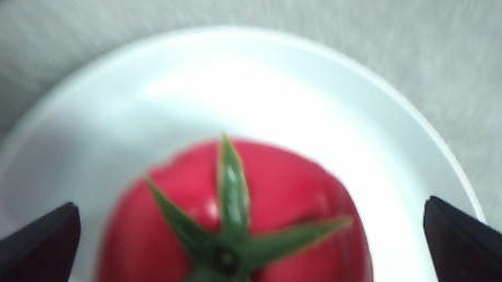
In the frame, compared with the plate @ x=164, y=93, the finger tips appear lower.
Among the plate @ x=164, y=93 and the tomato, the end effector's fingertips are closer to the tomato.
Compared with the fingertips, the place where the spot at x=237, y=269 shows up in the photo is lower.
